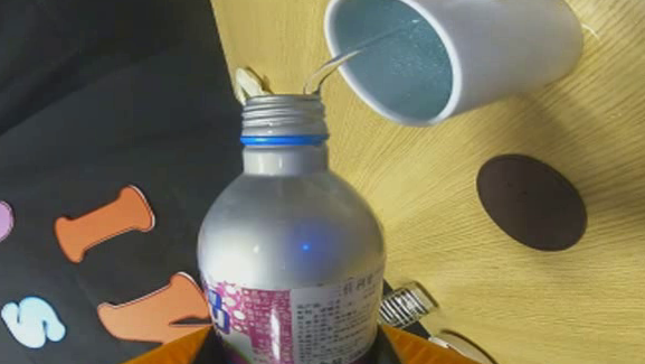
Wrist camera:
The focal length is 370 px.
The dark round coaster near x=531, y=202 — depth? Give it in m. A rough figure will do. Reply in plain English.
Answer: The estimated depth of the dark round coaster near x=531, y=202 from the camera is 0.18 meters.
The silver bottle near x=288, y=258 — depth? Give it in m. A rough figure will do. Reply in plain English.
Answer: The estimated depth of the silver bottle near x=288, y=258 from the camera is 0.10 meters.
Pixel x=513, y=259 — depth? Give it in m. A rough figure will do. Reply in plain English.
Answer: The estimated depth of pixel x=513, y=259 from the camera is 0.22 meters.
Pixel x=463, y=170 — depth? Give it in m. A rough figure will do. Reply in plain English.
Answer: The estimated depth of pixel x=463, y=170 from the camera is 0.22 meters.
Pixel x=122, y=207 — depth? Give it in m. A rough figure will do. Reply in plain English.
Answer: The estimated depth of pixel x=122, y=207 from the camera is 0.61 meters.
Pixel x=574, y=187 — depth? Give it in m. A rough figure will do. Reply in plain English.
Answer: The estimated depth of pixel x=574, y=187 from the camera is 0.15 meters.
